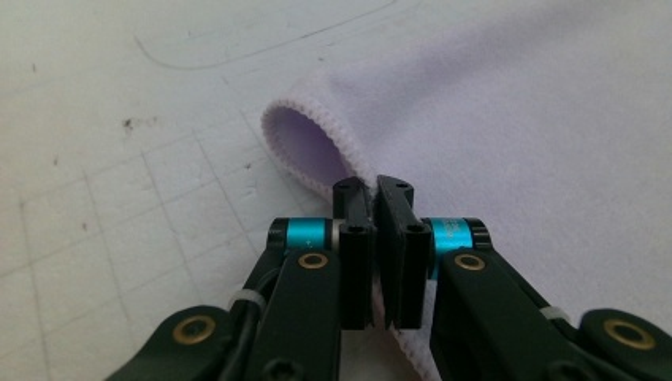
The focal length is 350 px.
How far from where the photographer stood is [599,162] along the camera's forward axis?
13.4 centimetres

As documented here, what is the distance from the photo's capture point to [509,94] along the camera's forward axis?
152 millimetres

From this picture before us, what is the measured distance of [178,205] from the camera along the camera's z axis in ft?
0.380

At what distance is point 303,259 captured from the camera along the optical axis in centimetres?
7.0

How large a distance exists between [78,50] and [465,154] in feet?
0.575

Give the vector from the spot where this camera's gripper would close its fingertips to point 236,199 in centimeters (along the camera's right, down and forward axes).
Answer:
(-4.4, -0.4, 0.4)

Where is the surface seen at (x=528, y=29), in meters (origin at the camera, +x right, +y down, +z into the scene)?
(0.097, -0.081, 0.172)

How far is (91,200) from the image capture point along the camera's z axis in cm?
11.5

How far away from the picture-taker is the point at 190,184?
0.120 meters

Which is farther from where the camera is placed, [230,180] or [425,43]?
[425,43]

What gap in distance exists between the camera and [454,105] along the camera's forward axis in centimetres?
14.2

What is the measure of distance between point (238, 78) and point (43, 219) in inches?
3.43

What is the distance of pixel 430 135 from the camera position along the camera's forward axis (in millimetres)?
129

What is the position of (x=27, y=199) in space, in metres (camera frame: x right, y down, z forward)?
(-0.103, 0.003, 0.114)

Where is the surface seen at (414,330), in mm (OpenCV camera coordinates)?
(18, 32, 79)

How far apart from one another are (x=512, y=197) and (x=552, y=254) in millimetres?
23

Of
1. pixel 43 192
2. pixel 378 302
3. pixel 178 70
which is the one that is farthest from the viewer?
pixel 178 70

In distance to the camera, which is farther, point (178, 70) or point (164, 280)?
point (178, 70)

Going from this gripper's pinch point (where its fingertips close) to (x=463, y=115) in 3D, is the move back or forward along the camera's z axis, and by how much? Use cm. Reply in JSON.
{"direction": "forward", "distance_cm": 3.1}

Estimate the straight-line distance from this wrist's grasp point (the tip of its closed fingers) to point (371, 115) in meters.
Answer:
0.036

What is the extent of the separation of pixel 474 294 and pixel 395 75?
0.099 metres

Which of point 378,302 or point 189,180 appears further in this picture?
point 189,180

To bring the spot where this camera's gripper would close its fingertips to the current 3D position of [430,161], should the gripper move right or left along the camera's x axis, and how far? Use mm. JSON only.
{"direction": "right", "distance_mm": 24}

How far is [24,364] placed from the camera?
0.293 feet

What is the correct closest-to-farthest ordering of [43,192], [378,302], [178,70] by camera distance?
1. [378,302]
2. [43,192]
3. [178,70]

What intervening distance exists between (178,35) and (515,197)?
165 mm

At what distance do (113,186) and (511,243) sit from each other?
0.136 metres
